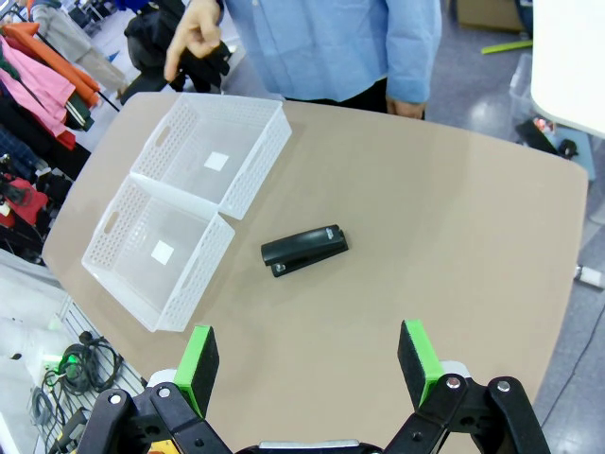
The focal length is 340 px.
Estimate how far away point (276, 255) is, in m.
0.464
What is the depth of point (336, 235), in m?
0.463
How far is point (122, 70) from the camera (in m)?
3.093
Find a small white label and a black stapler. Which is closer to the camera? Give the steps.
Small white label: at (217, 160), depth ≈ 65.8 cm
Black stapler: at (297, 251), depth ≈ 46.3 cm
Depths: 46.3 < 65.8
Closer: black stapler
